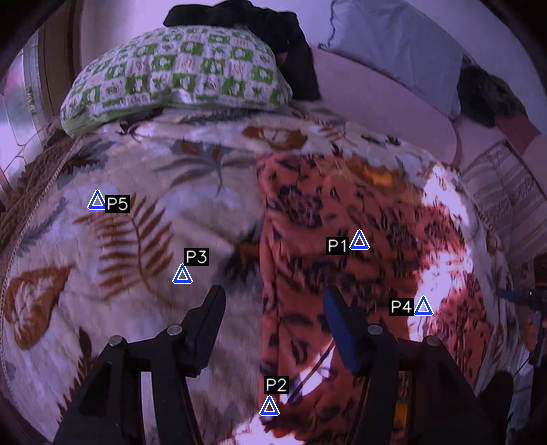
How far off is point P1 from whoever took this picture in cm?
26.0 centimetres
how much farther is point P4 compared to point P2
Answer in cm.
9.6 centimetres
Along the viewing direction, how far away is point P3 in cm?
19.2 centimetres
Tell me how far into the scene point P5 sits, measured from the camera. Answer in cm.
21.7 centimetres
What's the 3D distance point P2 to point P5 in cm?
32.4 centimetres
